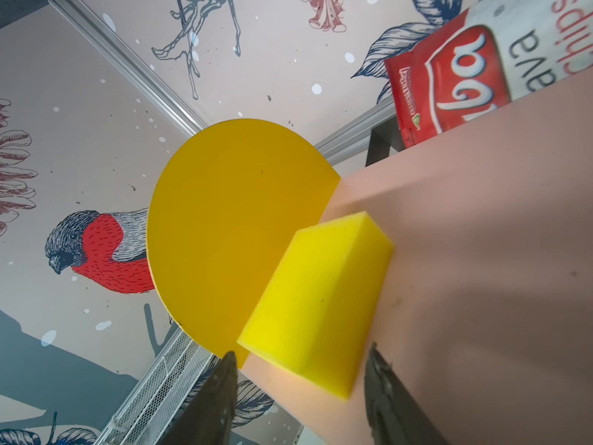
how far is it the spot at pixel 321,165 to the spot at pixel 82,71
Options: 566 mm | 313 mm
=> 566 mm
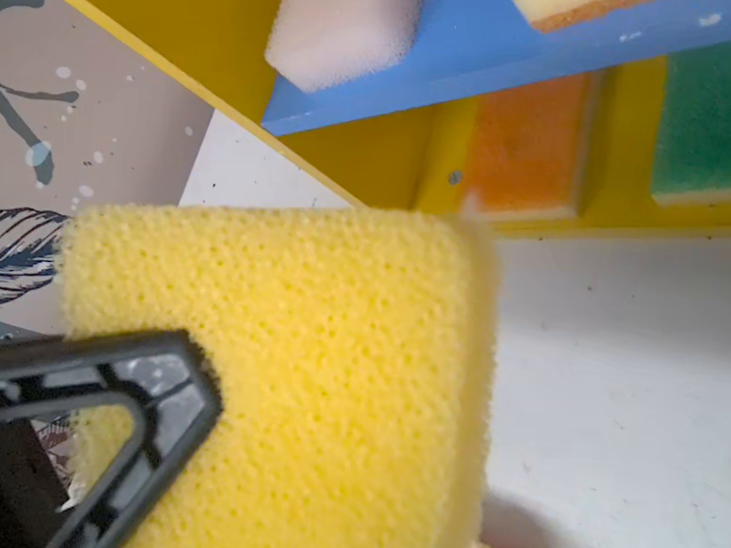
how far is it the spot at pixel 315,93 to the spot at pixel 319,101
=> 7 mm
